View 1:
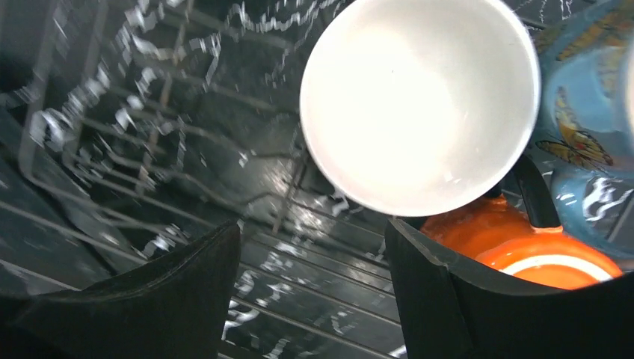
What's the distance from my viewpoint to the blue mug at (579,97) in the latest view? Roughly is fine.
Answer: 13 cm
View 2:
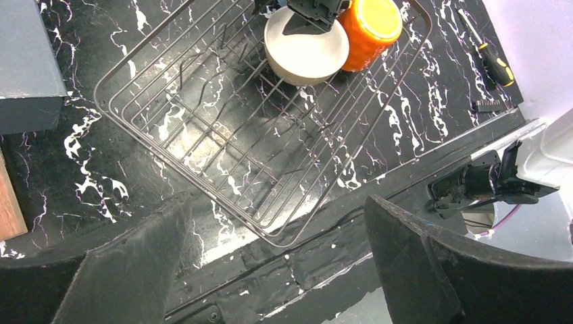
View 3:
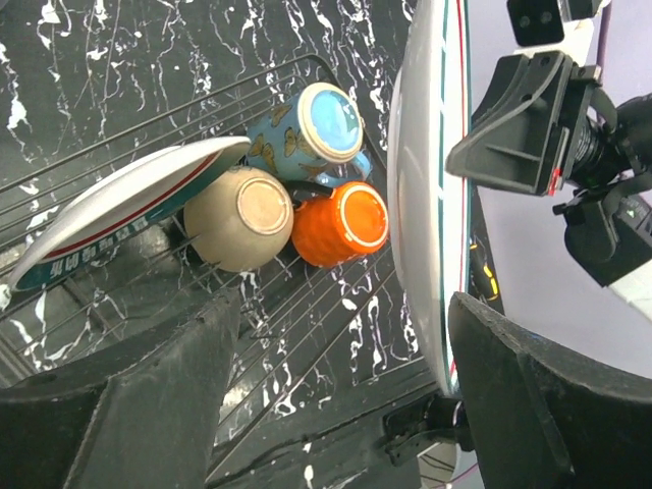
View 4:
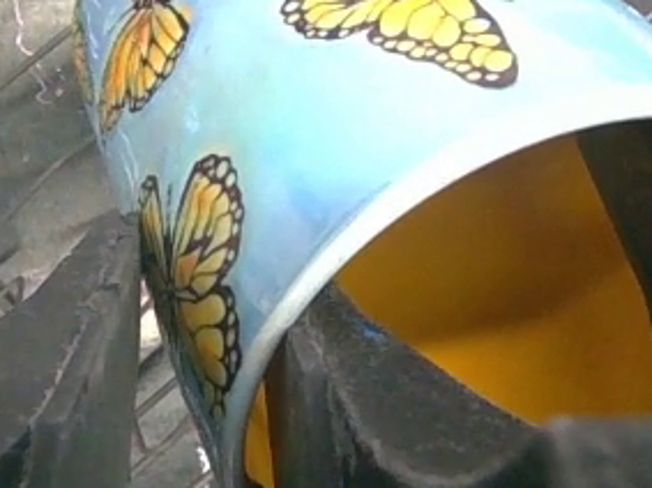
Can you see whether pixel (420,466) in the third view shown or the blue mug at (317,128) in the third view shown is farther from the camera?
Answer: pixel (420,466) in the third view shown
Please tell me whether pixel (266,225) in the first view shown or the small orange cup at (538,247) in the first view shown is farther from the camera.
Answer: pixel (266,225) in the first view shown
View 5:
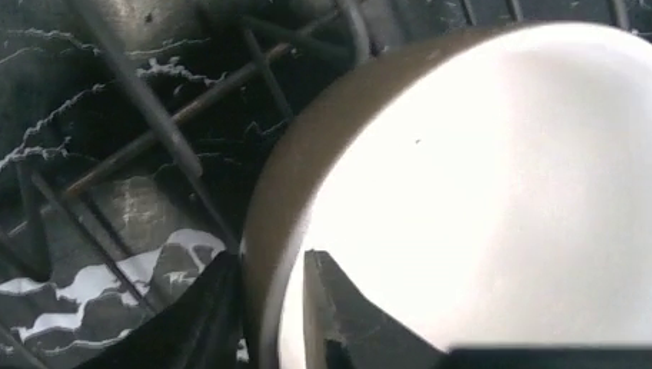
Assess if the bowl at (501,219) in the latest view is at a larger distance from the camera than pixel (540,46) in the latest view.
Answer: yes
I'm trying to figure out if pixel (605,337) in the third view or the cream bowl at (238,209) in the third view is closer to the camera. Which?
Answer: the cream bowl at (238,209) in the third view
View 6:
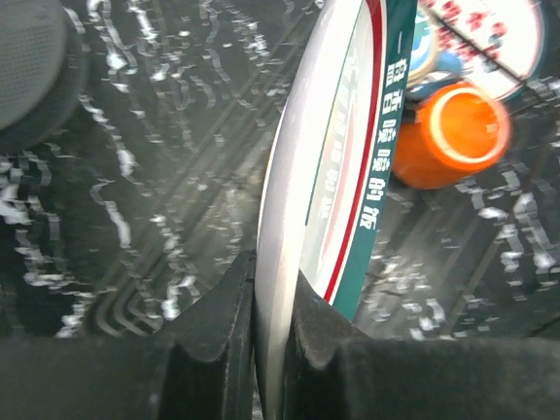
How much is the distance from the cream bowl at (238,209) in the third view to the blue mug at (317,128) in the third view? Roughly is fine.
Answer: 11 cm
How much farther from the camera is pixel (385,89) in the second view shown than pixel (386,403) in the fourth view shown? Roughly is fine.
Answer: 44 cm
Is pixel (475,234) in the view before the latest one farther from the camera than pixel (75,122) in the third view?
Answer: no
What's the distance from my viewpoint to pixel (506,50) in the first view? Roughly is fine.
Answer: 15 cm
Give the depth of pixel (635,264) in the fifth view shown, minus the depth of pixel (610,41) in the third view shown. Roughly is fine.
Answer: -50 cm
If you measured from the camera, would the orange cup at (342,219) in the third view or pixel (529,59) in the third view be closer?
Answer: pixel (529,59) in the third view
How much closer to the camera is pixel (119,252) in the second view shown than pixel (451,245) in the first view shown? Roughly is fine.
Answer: 9 cm
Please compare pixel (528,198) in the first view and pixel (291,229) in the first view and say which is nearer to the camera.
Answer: pixel (528,198) in the first view
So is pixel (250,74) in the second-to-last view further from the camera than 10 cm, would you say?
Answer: yes
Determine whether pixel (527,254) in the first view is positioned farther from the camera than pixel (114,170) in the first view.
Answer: no
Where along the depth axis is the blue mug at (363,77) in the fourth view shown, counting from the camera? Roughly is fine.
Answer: 11 cm
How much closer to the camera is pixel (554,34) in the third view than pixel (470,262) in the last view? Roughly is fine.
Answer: 17 cm
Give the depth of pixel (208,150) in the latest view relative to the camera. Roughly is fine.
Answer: 45 cm
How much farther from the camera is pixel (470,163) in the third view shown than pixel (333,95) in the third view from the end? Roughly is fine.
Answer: 17 cm
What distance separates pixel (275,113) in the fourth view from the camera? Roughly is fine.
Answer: 12 cm
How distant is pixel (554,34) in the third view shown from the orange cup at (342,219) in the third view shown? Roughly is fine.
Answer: 25 cm
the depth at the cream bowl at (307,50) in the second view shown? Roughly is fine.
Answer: 38 cm
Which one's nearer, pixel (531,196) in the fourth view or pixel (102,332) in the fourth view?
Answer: pixel (102,332) in the fourth view
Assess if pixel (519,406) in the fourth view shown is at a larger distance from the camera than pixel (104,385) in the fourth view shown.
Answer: yes
